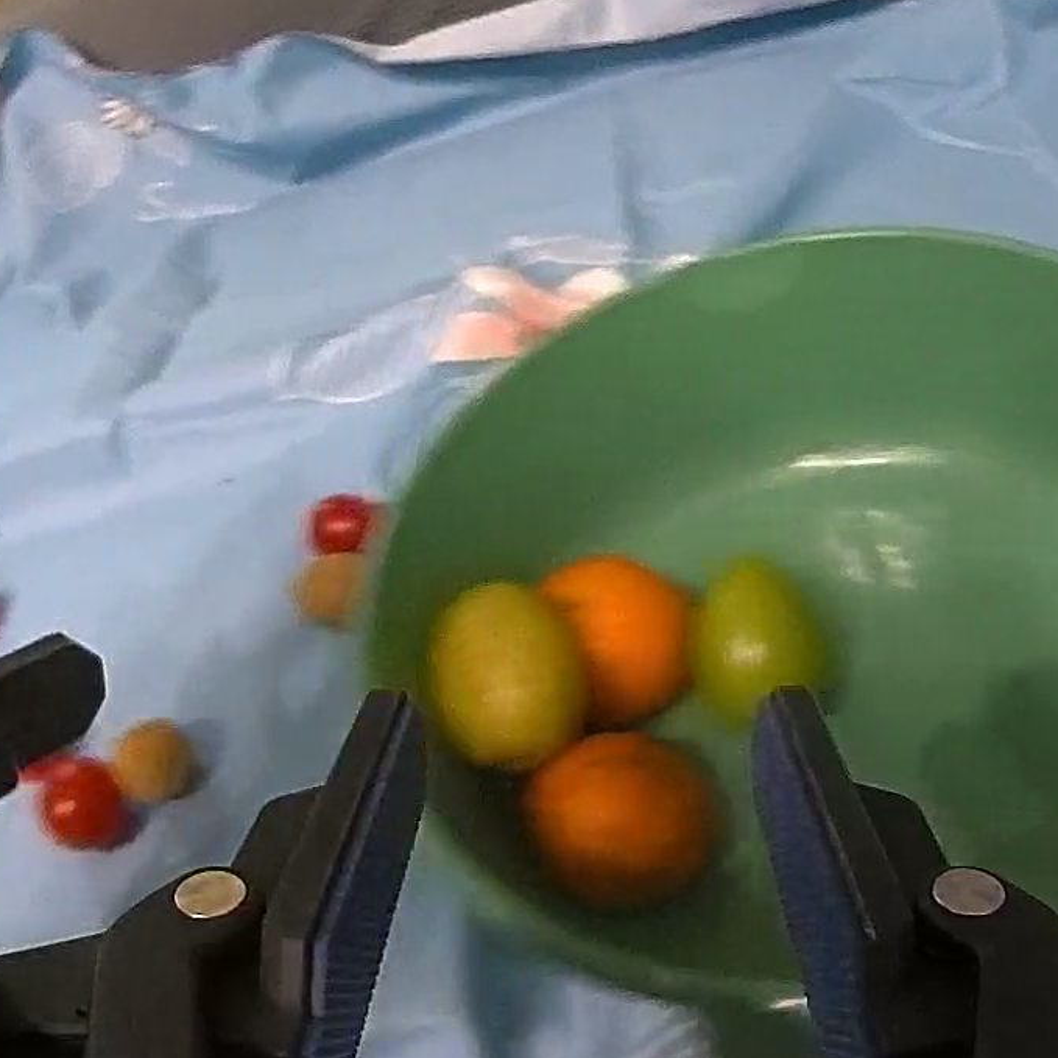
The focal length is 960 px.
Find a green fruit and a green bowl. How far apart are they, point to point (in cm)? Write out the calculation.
Green fruit: pixel (502, 650), depth ≈ 21.0 cm
Green bowl: pixel (1030, 502), depth ≈ 25.0 cm
Gap across the image ≈ 14.6 cm
Depth gap = 25.0 − 21.0 = 4.0 cm
Straight-line distance = √(gap across the image² + depth gap²) = √(14.6² + 4.0²) = 15.1 cm
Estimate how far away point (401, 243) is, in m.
0.486
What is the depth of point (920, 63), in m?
0.440
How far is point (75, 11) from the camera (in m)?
0.574
